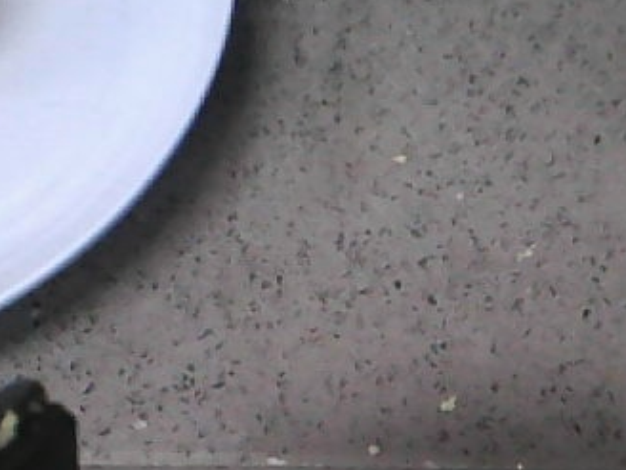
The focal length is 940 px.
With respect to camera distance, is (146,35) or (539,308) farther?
(146,35)

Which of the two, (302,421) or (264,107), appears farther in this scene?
(264,107)

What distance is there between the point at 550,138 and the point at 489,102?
2.1 cm

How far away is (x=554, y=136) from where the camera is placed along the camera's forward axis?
0.272 m

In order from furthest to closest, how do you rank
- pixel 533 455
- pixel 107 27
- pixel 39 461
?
pixel 107 27, pixel 533 455, pixel 39 461

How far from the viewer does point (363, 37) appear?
288mm

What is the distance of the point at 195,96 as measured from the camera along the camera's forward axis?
0.814 ft

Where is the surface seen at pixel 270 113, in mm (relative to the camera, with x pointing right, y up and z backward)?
(-13, 36, -280)

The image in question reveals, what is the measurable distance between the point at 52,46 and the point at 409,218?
12.2cm

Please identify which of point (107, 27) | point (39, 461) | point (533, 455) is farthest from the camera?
point (107, 27)

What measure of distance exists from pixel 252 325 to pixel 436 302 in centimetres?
5.0

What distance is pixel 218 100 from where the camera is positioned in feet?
0.927

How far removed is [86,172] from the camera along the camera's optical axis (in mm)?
266

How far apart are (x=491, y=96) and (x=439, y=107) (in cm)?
1.6

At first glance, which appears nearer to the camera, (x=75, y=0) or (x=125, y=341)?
(x=125, y=341)

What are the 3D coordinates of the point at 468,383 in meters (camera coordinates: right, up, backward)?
(0.041, -0.039, -0.247)

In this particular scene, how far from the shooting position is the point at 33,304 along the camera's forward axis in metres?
0.262

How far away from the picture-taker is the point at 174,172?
0.900 ft

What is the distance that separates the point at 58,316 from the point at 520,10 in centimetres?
16.5

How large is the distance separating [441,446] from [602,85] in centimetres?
11.8

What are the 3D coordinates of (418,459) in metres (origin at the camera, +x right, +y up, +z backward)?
(0.027, -0.057, -0.241)

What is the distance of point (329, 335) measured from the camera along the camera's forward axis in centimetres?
25.4

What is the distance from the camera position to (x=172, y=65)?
26.9 centimetres
